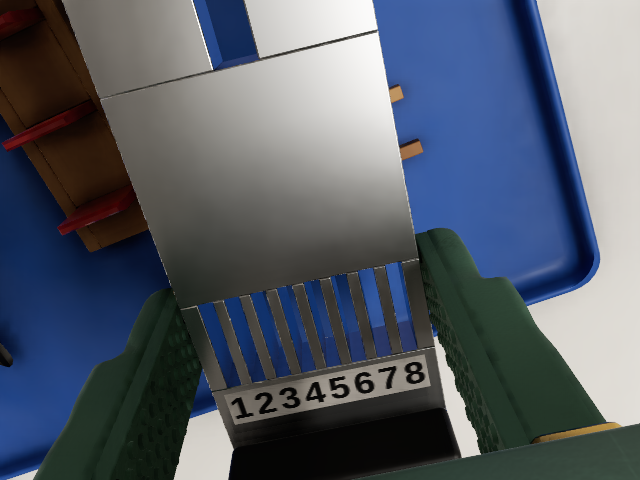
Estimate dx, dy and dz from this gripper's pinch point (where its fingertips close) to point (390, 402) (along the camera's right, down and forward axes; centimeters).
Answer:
(2.2, 2.9, 0.0)

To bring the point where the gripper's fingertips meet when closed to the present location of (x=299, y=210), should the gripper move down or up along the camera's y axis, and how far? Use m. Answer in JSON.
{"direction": "up", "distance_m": 0.020}

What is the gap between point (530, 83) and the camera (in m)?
0.19

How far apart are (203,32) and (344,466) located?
0.10 meters

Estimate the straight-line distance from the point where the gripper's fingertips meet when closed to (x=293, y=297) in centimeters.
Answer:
7.5

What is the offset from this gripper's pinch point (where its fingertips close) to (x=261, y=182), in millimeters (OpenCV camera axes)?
(-9, -26, -25)

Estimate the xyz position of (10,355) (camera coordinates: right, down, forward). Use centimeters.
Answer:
(-12.3, 4.6, 23.3)

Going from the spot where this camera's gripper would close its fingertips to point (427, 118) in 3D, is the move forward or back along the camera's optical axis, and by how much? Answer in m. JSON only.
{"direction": "forward", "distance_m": 0.044}

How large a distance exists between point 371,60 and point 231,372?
3.44 inches

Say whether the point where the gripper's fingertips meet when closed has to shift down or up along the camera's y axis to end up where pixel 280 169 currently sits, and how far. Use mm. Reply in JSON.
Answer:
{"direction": "up", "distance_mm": 29}

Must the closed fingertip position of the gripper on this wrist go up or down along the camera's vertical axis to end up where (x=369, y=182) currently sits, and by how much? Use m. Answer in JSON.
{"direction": "up", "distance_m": 0.026}

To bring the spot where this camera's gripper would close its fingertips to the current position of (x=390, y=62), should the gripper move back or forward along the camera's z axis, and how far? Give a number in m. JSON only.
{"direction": "forward", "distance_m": 0.037}

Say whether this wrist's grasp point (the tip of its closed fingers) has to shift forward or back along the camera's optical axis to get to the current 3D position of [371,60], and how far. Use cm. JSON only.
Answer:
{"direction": "back", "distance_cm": 3.5}

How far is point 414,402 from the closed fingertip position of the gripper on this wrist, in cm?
4.0

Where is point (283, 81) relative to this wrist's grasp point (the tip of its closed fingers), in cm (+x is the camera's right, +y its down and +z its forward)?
(-0.4, -4.6, -3.3)

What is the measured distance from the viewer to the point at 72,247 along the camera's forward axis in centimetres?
21.9

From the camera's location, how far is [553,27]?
7.39 inches

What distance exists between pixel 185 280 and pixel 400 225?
5.1 centimetres

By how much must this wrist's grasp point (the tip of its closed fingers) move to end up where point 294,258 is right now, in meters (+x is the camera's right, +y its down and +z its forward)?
(-0.002, -0.009, -0.017)

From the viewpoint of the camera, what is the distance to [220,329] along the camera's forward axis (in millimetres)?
155
